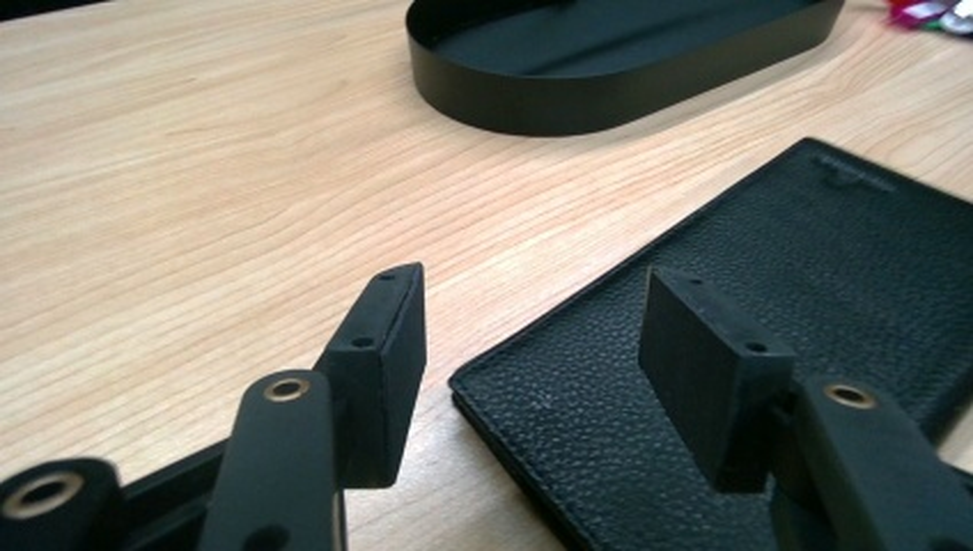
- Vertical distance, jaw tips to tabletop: 5 centimetres.
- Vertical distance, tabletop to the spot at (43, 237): 0 centimetres.
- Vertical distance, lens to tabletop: 14 centimetres.
